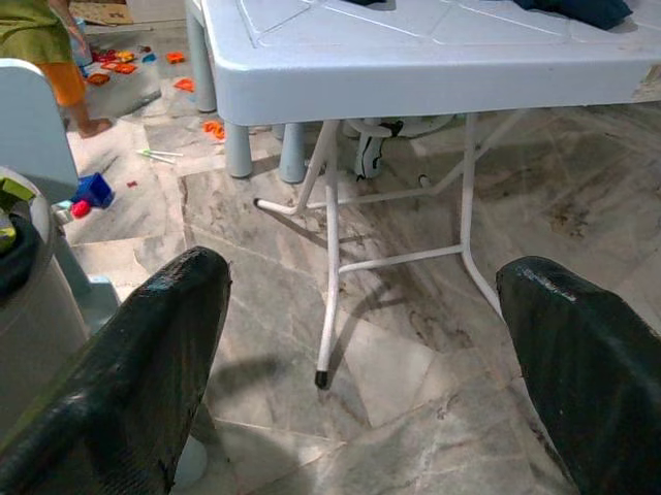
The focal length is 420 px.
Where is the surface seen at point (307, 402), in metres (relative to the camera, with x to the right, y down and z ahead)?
(-0.048, 0.333, 0.885)

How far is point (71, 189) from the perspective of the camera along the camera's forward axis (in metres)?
0.596

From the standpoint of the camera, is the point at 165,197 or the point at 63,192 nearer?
the point at 63,192

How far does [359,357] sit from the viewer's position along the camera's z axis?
966 mm

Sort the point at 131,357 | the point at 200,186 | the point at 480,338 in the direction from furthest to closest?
the point at 200,186
the point at 480,338
the point at 131,357

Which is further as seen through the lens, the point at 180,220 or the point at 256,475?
the point at 180,220

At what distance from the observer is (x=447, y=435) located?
0.866 meters

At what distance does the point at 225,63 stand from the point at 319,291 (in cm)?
83.2

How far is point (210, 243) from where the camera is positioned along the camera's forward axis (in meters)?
1.118

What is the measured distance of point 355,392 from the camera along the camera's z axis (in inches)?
35.91

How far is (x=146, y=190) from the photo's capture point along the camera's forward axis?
1.226 meters

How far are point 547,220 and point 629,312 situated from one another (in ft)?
4.605

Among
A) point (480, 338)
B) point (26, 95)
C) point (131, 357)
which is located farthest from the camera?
point (480, 338)

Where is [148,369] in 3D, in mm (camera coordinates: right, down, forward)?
(-27, 18, 61)

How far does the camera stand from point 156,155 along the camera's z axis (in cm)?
134.0

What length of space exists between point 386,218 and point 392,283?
239mm

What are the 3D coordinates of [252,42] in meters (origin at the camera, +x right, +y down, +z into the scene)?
(-0.055, -0.143, 0.294)

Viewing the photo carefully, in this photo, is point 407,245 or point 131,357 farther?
point 407,245

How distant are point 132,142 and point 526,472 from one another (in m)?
1.422

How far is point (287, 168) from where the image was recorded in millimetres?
1276

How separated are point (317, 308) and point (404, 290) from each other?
23.8cm

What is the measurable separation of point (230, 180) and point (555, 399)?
1.273m

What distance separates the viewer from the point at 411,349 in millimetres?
988
